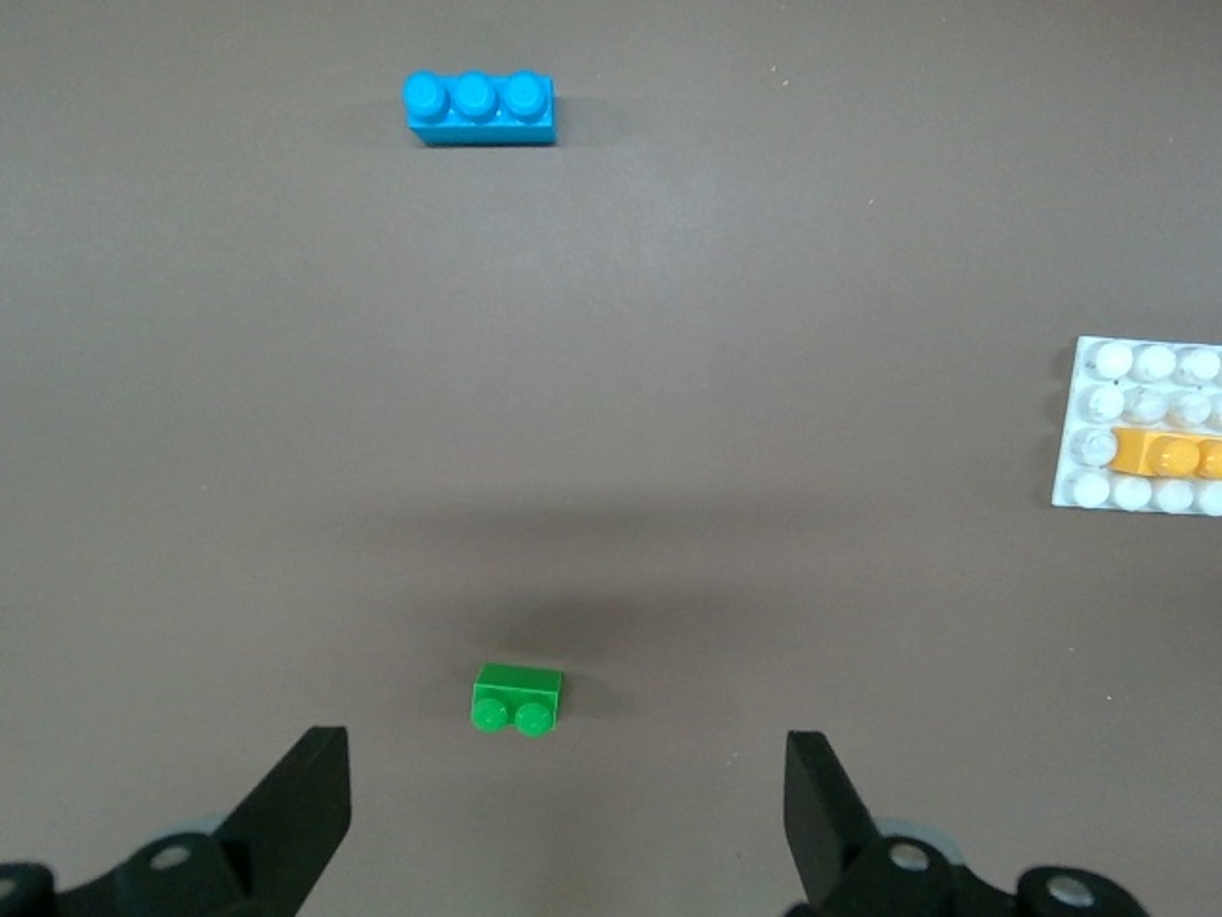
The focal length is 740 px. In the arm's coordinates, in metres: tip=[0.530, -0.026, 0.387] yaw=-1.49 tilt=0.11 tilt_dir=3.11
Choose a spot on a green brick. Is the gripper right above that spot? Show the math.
Green brick: pixel (520, 696)
Going straight down, the gripper lands at: (609, 448)
Error right in the image ≈ -0.068 m
Error up in the image ≈ -0.174 m
Image right, in the arm's axes = (cos(yaw), sin(yaw)) = (cos(-1.49), sin(-1.49)) = (0.081, -0.997)
Image up, in the arm's axes = (-sin(yaw), cos(yaw)) = (0.997, 0.081)
Move = error right × image right + error up × image up = -0.068 × (0.081, -0.997) + (-0.174) × (0.997, 0.081) = (-0.179, 0.054) m
Target = tip + move = (0.530, -0.026) + (-0.179, 0.054) = (0.351, 0.028) m
Length of the move = √((-0.179)² + 0.054²) = 0.187 m
Lined up (within 0.02 m)? 0.187 ≥ 0.02, so no
